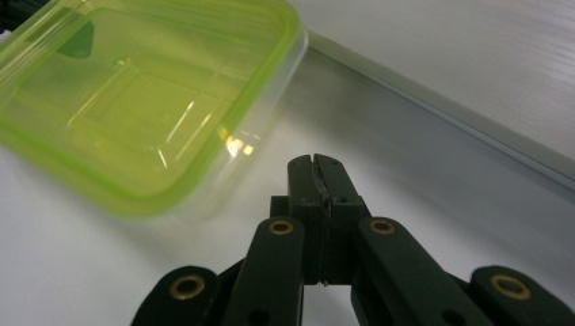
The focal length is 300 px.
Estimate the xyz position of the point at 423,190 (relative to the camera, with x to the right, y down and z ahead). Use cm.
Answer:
(6.1, 1.3, 13.1)

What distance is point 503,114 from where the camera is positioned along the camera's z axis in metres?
0.125

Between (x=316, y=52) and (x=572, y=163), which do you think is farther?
(x=316, y=52)

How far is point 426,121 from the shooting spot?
14.6 centimetres

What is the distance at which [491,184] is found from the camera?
0.127m

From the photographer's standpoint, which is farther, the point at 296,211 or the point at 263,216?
the point at 263,216

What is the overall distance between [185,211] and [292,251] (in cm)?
9.8

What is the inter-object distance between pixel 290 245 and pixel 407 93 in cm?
11.4

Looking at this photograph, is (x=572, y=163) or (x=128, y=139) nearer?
(x=572, y=163)

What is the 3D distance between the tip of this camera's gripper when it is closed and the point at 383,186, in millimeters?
42

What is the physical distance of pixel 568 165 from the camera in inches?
4.46

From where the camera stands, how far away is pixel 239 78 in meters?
0.178

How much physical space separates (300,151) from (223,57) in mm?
84

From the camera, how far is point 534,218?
0.387 ft

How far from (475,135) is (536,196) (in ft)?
0.113

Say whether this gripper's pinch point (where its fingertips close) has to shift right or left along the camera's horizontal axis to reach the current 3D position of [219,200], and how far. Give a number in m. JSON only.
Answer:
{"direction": "left", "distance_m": 0.043}

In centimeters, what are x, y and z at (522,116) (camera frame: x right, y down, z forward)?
(9.9, -2.0, 12.3)

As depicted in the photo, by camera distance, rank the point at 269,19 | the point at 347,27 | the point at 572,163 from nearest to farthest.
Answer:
the point at 572,163, the point at 347,27, the point at 269,19

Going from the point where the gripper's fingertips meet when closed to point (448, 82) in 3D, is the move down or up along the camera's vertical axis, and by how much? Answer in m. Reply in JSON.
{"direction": "up", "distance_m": 0.044}

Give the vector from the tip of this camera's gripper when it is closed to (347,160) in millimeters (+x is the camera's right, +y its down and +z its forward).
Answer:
(21, -7, 32)

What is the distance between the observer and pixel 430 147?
0.458ft

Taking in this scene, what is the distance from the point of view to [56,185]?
0.551 ft

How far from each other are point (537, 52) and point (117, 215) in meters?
0.220

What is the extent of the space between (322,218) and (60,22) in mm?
228

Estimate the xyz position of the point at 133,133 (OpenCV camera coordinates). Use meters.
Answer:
(-0.089, -0.017, 0.171)

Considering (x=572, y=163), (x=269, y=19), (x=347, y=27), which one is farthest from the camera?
(x=269, y=19)

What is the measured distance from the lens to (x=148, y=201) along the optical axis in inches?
5.92
